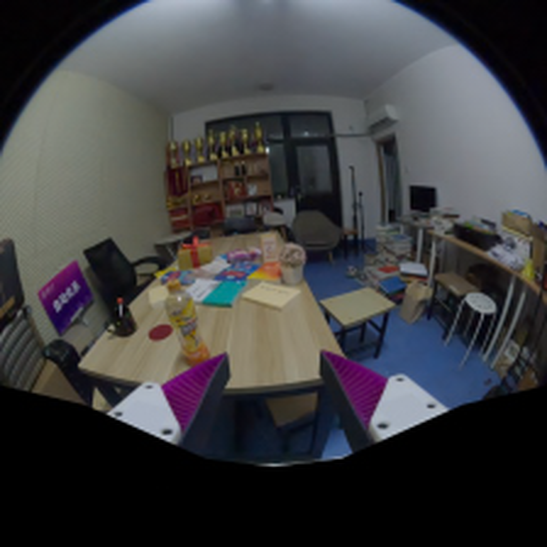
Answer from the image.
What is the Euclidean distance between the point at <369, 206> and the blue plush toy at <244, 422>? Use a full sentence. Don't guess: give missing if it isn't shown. missing
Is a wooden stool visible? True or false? true
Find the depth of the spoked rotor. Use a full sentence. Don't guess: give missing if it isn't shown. missing
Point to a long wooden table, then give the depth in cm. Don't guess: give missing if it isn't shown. <257, 343>, 56 cm
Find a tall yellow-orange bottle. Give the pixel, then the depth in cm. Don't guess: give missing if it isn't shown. <179, 316>, 43 cm
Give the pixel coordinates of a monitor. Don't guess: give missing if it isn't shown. <423, 201>
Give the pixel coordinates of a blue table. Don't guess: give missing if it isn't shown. missing
